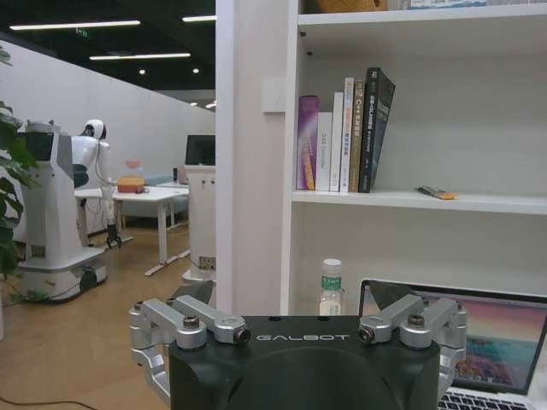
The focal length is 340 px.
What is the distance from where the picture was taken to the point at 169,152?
18.407 ft

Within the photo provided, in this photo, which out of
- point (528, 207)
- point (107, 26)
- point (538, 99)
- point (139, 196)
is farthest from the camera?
point (107, 26)

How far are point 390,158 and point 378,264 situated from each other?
0.950ft

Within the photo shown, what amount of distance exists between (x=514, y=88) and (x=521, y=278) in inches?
18.76

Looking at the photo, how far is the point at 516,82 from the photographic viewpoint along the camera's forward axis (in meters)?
0.787

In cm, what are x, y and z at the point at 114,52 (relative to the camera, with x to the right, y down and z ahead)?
(-272.6, -270.7, 567.6)

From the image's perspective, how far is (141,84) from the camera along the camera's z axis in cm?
590.5

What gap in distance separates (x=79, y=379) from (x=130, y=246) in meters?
2.335

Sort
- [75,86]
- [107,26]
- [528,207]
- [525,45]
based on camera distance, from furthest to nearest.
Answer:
[107,26]
[75,86]
[525,45]
[528,207]

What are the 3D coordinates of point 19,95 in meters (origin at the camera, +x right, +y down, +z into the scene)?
(-2.442, -1.112, 3.192)

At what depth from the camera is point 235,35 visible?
897mm

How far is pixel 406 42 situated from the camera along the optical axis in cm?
71.3

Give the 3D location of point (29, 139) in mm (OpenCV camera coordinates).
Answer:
(-1691, -495, 2303)

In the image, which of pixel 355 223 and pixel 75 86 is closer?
pixel 355 223

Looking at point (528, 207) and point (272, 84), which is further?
point (272, 84)

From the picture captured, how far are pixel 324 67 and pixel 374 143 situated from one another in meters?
0.289

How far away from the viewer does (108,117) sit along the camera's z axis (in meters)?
4.279

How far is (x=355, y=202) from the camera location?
2.209ft

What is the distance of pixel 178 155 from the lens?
5831 millimetres

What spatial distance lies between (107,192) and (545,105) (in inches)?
114.88

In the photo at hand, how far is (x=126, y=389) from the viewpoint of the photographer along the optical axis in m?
1.646

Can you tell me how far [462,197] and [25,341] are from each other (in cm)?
245.4

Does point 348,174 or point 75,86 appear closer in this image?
point 348,174
